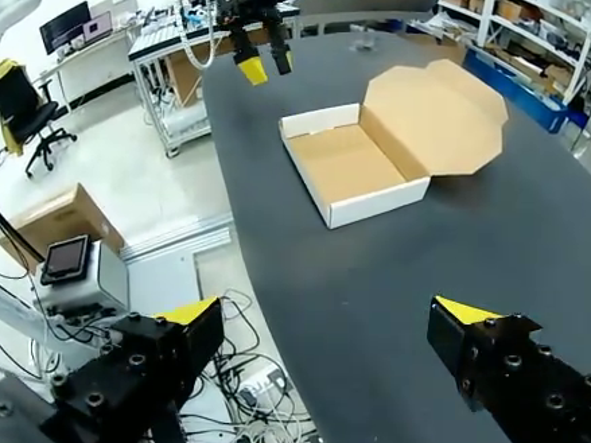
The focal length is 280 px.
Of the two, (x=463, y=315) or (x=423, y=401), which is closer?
(x=463, y=315)

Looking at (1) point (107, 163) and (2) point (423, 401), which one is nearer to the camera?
(2) point (423, 401)

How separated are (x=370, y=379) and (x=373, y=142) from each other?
351mm

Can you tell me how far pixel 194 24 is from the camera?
122.9 cm

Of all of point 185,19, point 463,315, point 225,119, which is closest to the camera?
point 463,315

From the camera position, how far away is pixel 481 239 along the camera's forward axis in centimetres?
30.8

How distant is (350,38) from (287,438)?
1.350 meters

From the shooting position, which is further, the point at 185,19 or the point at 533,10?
the point at 533,10

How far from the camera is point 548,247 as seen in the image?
282mm

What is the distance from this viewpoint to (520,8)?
4.720 ft

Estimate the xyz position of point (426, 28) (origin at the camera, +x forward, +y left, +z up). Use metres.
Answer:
(2.343, -1.381, 2.118)

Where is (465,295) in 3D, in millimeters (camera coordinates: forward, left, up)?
(269, -186, -86)

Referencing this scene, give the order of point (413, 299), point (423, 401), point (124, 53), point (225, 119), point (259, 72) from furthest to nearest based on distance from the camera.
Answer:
1. point (124, 53)
2. point (225, 119)
3. point (259, 72)
4. point (413, 299)
5. point (423, 401)

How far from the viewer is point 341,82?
57.6 cm

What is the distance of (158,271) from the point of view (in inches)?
43.06

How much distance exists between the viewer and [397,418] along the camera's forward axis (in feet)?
0.672

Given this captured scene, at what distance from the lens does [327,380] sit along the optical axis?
0.238 meters

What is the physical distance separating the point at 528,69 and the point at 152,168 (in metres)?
3.246

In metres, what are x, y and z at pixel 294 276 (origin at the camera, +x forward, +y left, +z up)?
(0.308, 0.002, -0.061)

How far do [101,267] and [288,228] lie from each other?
0.905 meters

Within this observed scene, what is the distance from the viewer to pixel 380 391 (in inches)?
8.82

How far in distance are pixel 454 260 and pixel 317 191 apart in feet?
0.611

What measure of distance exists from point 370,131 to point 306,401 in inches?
15.70
